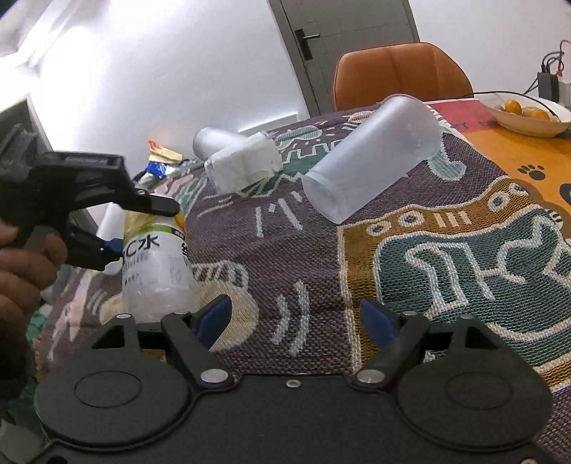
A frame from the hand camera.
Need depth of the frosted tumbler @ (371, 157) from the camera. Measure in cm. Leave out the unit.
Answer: 22.7
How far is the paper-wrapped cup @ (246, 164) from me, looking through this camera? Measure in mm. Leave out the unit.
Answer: 356
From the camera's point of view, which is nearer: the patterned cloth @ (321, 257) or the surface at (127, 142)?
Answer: patterned cloth @ (321, 257)
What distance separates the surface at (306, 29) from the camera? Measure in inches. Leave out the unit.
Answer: 52.3
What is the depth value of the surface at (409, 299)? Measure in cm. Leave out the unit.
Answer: 16.0
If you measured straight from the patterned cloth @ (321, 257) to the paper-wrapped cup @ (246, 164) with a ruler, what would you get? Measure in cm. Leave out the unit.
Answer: 20.0
